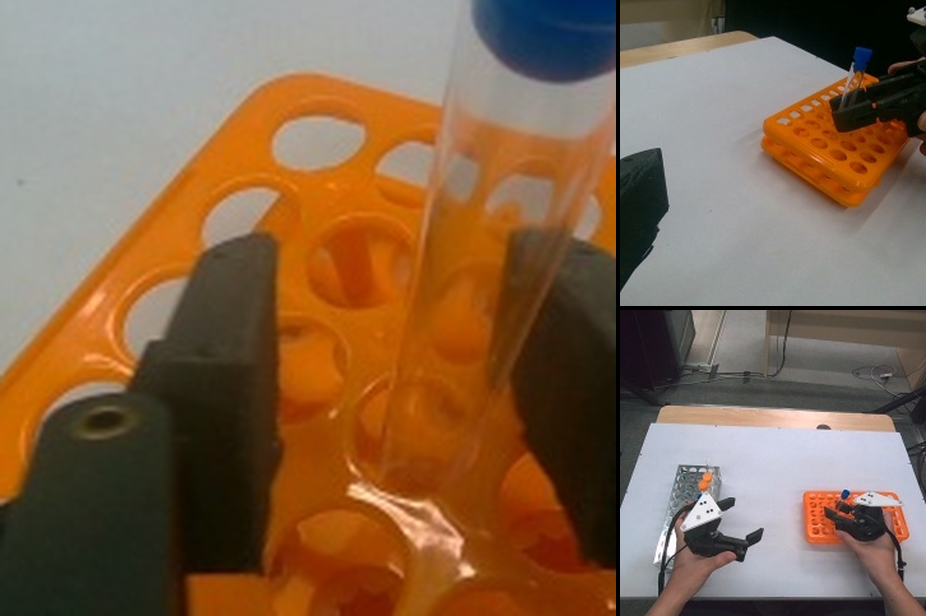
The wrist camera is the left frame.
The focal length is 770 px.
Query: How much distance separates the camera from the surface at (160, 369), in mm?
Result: About 75 millimeters.
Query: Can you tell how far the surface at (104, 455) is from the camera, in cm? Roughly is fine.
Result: Roughly 7 centimeters from the viewpoint.
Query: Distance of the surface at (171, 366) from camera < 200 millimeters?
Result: Yes
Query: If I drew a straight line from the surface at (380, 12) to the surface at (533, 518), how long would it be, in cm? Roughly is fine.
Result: About 19 centimeters, straight-line.
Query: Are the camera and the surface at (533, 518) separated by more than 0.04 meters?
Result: Yes
